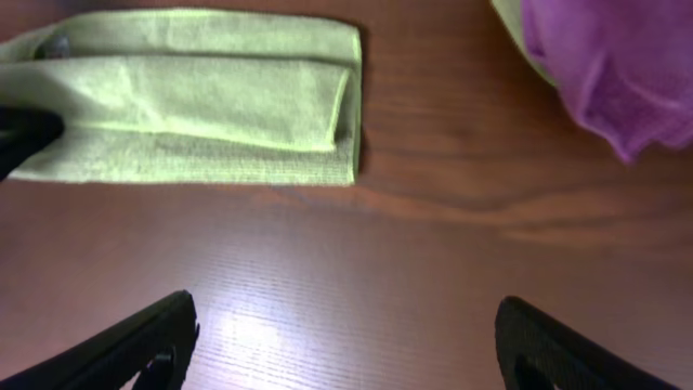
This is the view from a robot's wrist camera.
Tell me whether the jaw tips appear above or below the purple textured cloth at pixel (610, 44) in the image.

below

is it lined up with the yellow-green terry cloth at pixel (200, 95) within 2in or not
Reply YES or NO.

NO

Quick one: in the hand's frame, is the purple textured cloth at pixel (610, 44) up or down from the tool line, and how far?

up 3in

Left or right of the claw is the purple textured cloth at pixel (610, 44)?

right

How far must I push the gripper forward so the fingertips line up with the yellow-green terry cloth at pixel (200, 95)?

7in

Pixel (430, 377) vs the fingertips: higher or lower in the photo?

lower

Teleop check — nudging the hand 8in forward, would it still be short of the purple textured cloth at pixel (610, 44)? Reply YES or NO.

NO

